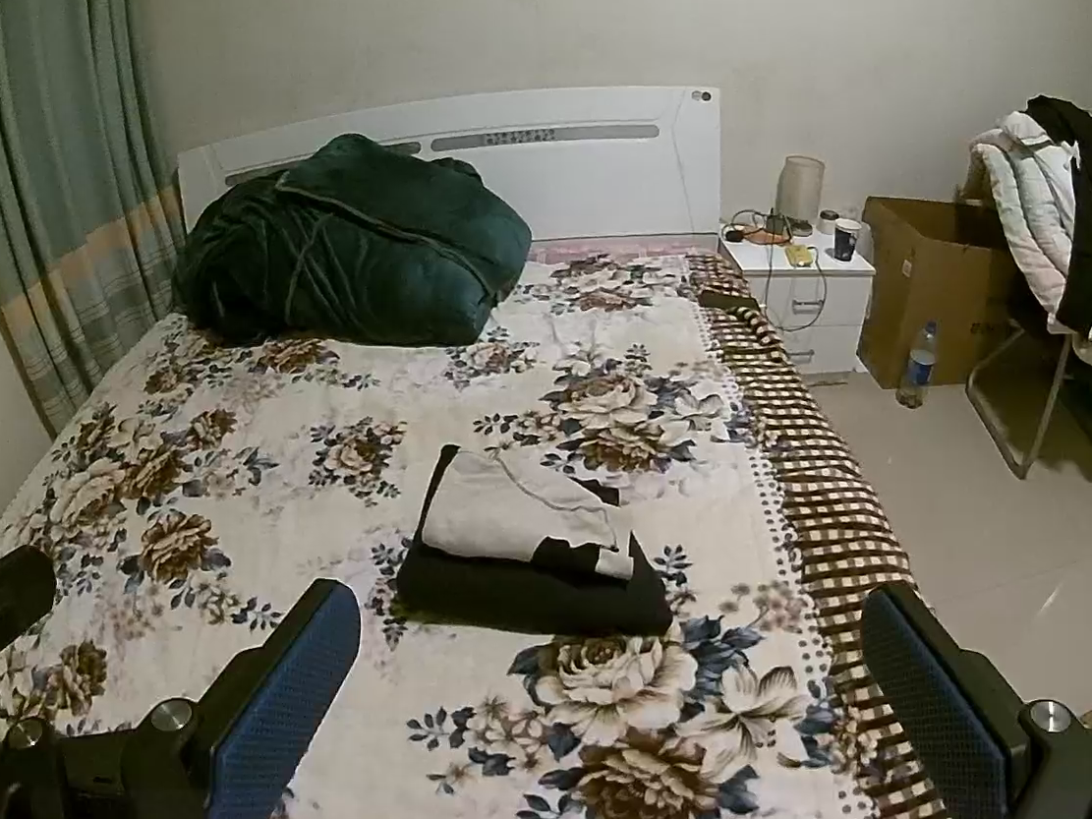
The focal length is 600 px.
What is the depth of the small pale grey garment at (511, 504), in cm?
83.8
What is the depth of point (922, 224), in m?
2.15
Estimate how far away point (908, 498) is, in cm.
169.0
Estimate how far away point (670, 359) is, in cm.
132.8
